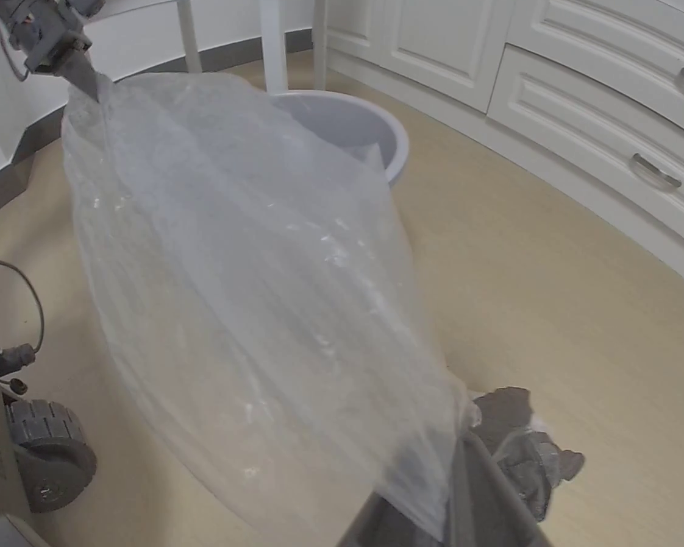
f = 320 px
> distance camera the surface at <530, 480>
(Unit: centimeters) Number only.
15.9
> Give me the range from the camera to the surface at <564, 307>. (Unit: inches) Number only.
15.9
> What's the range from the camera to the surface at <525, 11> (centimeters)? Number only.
43.0
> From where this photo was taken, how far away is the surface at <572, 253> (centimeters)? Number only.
47.2
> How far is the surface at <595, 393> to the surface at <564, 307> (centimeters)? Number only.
14.4
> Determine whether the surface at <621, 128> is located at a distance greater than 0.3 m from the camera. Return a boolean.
True
